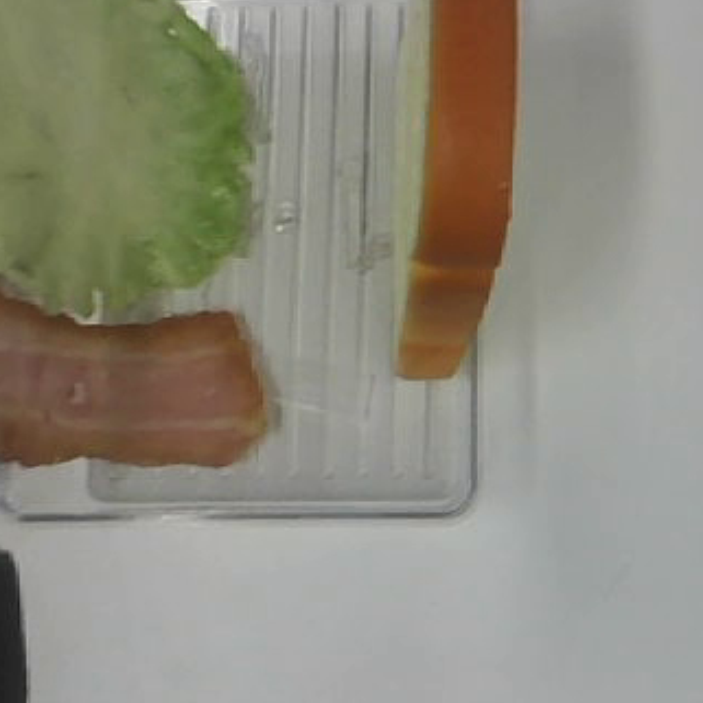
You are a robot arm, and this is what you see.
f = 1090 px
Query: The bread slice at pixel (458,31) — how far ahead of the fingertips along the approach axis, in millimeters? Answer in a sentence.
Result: The bread slice at pixel (458,31) lies ahead of the gripper tips, along the gripper axis, by 122 mm.
